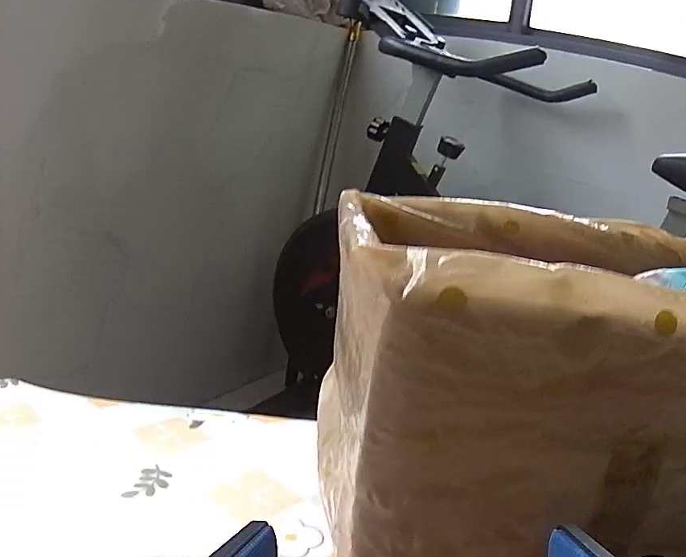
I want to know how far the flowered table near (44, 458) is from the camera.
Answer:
0.426 m.
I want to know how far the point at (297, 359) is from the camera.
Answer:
1.484 m.
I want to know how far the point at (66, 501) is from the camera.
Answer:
0.381 m.
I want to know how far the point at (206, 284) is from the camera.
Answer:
1.418 m.
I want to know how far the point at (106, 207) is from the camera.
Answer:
1.138 m.
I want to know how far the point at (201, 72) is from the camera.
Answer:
1.240 m.
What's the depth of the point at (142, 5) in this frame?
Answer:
1.065 m.
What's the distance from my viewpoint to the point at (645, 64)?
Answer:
1.200 m.
